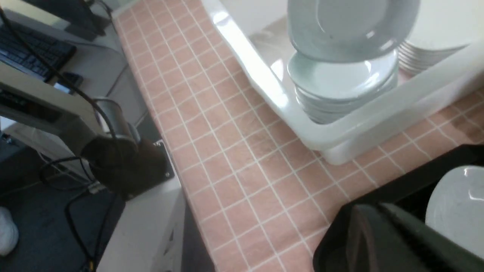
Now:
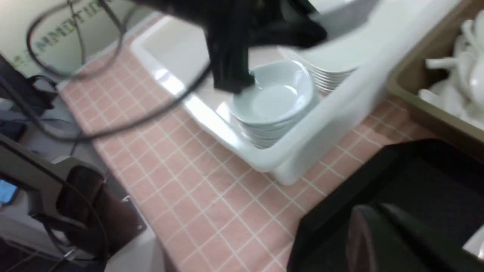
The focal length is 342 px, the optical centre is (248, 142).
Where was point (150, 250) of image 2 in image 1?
[174, 199]
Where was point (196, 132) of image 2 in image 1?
[244, 87]
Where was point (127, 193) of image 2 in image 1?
[160, 137]
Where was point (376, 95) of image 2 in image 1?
[466, 82]
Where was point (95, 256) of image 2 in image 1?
[118, 194]
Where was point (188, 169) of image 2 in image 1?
[228, 125]
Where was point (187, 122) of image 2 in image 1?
[237, 75]
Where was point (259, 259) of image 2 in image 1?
[286, 238]
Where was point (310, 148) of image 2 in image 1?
[372, 129]
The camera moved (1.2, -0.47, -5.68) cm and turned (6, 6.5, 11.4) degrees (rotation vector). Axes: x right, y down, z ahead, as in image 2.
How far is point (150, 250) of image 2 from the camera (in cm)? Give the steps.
In image 1: (174, 199)
Lens distortion: small
Corrected for the turn = (174, 199) rotated by (-6, -6.5, -11.4) degrees = (147, 257)
Parallax in y = 257 − 250 = 7 px, too small to triangulate
Depth ≈ 56.4 cm
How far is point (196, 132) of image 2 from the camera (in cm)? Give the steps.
In image 1: (244, 87)
Lens distortion: small
Corrected for the turn = (244, 87) rotated by (-6, -6.5, -11.4) degrees = (198, 128)
Parallax in y = 128 − 132 = -4 px, too small to triangulate
Depth ≈ 65.8 cm
